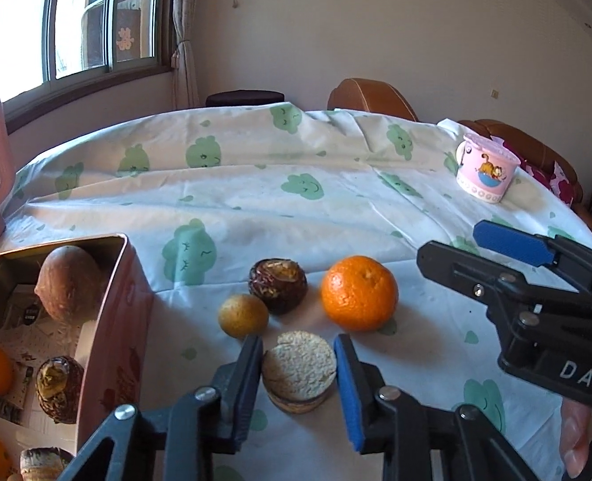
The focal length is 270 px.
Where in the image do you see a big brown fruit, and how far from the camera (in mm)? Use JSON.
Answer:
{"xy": [68, 290], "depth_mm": 109}

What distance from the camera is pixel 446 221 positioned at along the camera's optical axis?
0.862ft

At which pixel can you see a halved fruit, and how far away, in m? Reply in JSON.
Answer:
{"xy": [299, 376], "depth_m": 0.100}

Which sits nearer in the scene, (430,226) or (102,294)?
(102,294)

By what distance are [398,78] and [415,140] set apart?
217.6cm

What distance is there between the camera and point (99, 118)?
111.5 centimetres

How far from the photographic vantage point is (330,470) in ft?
0.292

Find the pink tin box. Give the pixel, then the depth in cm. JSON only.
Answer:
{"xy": [132, 290], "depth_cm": 12.9}

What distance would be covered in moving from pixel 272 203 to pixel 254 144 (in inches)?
4.48

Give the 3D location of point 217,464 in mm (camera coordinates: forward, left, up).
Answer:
(86, 36, -98)

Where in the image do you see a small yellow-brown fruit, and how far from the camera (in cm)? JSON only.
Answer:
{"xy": [243, 315], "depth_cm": 13.4}

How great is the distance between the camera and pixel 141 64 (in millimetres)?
1414

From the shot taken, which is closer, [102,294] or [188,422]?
[188,422]

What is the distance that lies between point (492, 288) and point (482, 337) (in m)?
0.103

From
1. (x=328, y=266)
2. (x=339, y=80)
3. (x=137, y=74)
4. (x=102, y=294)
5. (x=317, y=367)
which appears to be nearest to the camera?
(x=317, y=367)

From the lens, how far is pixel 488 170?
0.317 m

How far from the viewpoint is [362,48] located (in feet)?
6.085

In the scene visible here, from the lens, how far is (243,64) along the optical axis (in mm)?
1987

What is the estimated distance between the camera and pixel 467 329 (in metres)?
0.156

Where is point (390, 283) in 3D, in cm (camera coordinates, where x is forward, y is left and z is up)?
(14.5, -5.3, -2.3)

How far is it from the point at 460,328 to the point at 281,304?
0.413 feet
